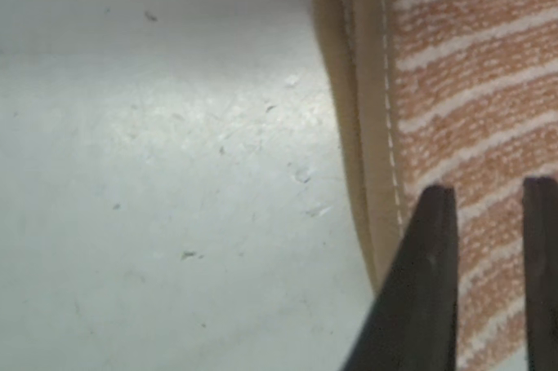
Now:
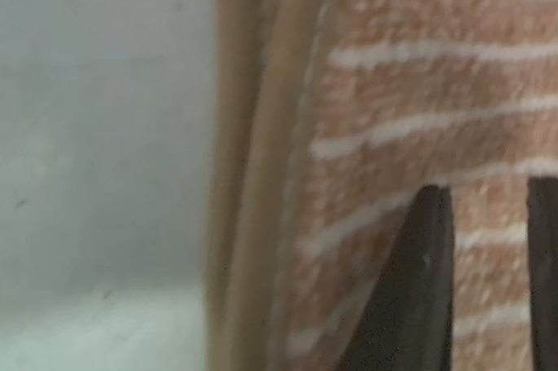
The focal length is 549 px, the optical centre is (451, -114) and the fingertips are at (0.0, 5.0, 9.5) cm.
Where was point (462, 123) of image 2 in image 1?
[502, 88]
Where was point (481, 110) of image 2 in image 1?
[513, 74]
